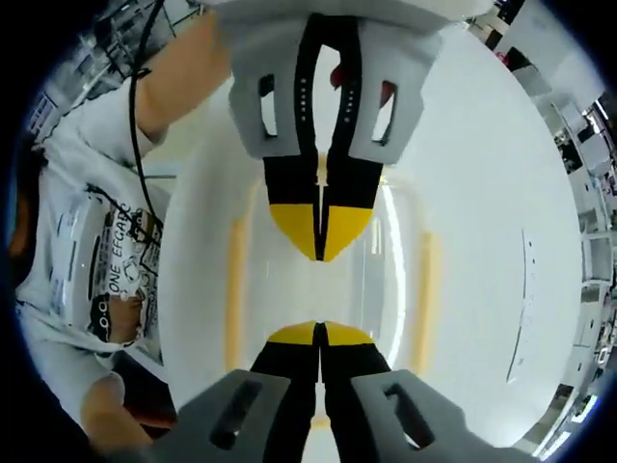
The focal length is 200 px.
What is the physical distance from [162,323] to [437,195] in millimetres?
385

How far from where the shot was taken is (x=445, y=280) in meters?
0.21

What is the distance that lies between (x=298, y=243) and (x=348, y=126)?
0.06 meters

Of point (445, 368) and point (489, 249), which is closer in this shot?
point (445, 368)

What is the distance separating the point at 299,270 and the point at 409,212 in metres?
0.14

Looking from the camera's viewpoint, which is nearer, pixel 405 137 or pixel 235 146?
pixel 405 137

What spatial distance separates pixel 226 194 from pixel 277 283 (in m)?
0.12

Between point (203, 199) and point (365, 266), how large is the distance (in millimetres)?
200

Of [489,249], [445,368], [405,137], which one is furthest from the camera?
[489,249]

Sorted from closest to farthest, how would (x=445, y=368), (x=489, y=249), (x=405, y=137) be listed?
(x=405, y=137), (x=445, y=368), (x=489, y=249)

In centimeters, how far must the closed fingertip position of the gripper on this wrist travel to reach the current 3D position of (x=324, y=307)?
7.1

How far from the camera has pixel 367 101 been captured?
2.36 inches

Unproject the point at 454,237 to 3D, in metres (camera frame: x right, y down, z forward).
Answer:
(0.169, 0.004, 0.218)

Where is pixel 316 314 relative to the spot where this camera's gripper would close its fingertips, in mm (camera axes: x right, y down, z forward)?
(-16, 25, 66)

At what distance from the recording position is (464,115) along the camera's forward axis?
10.64 inches

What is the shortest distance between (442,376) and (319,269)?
0.22 metres

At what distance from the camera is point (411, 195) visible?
0.23m

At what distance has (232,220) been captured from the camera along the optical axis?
208mm

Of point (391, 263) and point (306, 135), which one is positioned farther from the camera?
point (391, 263)

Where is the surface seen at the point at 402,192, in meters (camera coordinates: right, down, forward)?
(0.097, -0.050, 0.225)

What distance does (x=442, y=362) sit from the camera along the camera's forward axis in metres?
0.19

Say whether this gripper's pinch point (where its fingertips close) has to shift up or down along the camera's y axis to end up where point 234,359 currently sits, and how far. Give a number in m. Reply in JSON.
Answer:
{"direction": "down", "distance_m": 0.081}

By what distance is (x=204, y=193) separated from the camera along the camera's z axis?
21.3 cm

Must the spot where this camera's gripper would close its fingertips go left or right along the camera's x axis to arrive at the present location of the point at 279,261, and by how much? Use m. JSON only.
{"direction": "left", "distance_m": 0.054}

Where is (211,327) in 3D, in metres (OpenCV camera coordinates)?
(-0.120, 0.102, 0.184)

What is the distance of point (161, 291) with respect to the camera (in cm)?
18.6

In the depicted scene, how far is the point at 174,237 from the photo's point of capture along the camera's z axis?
7.89 inches
